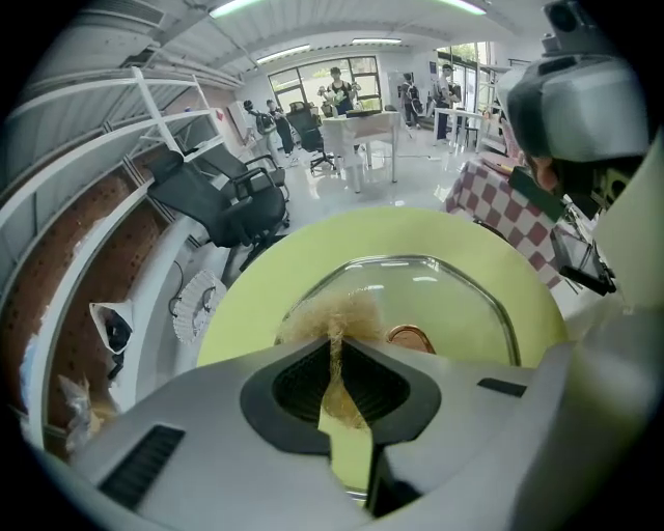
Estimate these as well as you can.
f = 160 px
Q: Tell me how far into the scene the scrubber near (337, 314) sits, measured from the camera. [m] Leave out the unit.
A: 0.104
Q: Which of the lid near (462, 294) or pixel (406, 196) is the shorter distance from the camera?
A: lid near (462, 294)
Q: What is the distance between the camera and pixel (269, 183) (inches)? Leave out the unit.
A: 53.7
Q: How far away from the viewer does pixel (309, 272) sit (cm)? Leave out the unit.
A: 25.8
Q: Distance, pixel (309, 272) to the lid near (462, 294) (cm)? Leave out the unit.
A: 23.1
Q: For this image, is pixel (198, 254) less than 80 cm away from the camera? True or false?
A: false
